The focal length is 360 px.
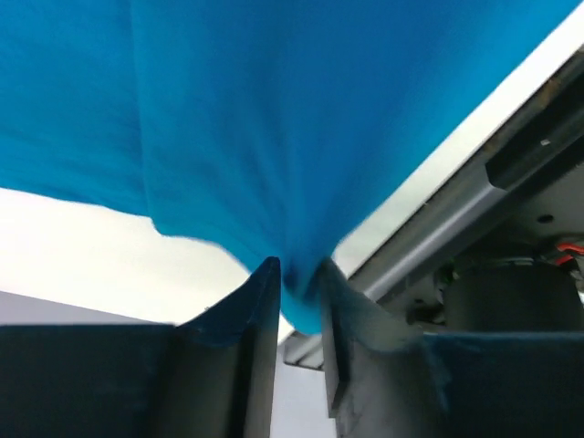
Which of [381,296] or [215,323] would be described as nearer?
[215,323]

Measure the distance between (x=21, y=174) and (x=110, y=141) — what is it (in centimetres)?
6.3

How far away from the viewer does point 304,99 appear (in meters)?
0.123

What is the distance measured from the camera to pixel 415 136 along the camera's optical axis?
0.134 metres

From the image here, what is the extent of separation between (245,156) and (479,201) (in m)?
0.105

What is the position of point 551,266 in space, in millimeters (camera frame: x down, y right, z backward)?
(23, 122, -168)

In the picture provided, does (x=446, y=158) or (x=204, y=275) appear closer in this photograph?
(x=446, y=158)

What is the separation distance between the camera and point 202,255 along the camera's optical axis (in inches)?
9.20

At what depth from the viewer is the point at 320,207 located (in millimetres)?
148

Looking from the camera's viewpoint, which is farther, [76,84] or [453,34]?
[76,84]

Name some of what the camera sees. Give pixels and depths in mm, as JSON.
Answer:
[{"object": "cloth", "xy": [229, 137], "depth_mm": 144}]

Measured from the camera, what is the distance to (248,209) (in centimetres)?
17.4

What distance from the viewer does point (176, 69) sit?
0.119 metres

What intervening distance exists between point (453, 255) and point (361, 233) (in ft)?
0.161

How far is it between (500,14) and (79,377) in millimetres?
121

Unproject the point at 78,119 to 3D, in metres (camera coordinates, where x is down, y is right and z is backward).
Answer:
(-0.041, -0.089, -0.144)

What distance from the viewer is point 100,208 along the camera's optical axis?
201mm

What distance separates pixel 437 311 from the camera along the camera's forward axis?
248mm
